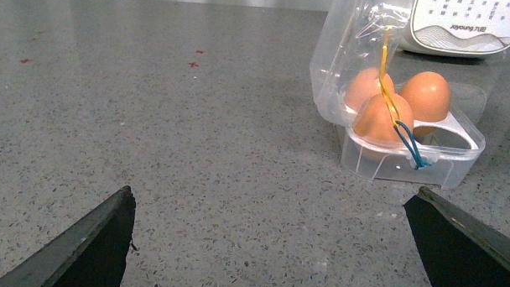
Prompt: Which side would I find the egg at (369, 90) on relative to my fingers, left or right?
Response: Right, I think.

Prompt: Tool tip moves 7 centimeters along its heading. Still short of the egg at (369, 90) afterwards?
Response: yes

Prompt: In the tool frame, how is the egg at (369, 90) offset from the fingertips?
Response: Move 9.5 centimeters to the right, 3.9 centimeters down and 17.1 centimeters forward.

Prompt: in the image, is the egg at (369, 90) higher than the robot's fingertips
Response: Yes.

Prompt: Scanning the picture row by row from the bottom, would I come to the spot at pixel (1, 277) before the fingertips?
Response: Yes.

